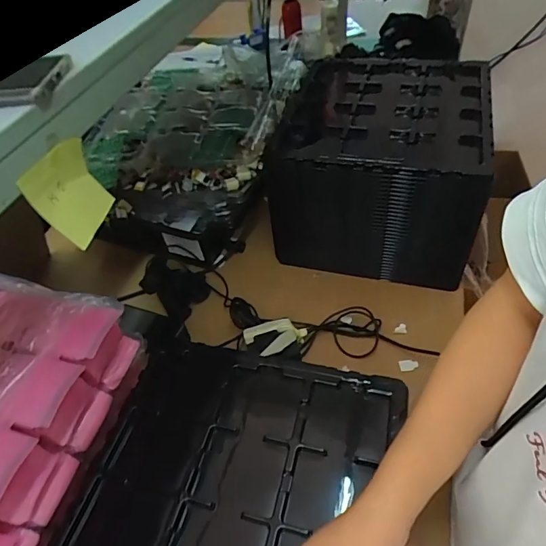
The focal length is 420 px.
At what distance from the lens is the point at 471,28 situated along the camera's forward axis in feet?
3.690

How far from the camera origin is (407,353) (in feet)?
2.154

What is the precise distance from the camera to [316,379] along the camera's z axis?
524 millimetres

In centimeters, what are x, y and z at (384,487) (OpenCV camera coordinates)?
(9.3, 18.0, 35.3)

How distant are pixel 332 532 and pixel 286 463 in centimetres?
13.0

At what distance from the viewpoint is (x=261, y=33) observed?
1.329 metres

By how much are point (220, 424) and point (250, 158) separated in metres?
0.448

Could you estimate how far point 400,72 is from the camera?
31.13 inches

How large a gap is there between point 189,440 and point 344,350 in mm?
292

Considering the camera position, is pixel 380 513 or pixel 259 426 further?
pixel 259 426

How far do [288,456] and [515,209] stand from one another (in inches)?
13.26

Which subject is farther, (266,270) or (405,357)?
(266,270)

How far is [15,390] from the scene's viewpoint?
1.434 ft

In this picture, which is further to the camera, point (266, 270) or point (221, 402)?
point (266, 270)

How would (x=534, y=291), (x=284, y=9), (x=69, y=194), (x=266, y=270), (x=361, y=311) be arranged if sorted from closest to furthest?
(x=534, y=291) → (x=69, y=194) → (x=361, y=311) → (x=266, y=270) → (x=284, y=9)

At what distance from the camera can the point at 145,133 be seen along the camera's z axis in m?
0.792

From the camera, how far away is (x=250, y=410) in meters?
0.507

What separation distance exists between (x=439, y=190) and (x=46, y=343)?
0.554 metres

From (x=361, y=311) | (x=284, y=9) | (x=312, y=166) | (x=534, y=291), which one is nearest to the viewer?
(x=534, y=291)

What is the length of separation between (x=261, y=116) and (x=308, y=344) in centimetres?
38.2

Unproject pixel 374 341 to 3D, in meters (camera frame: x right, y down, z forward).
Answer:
(0.164, 0.110, 0.679)

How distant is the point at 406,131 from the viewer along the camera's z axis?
2.136ft

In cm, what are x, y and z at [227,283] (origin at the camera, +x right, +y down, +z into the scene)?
(-8.6, 2.0, 79.0)
